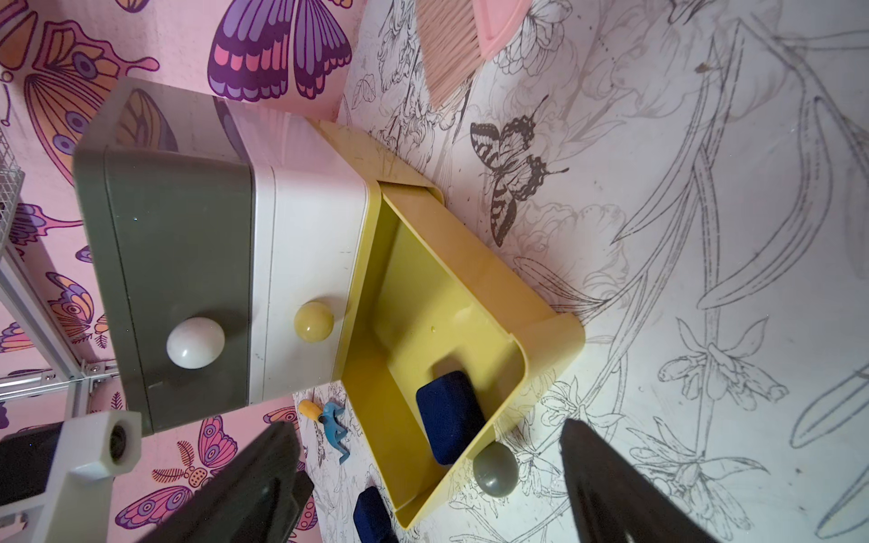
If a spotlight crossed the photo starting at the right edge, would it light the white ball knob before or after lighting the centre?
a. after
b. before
a
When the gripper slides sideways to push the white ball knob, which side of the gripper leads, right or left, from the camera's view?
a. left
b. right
a
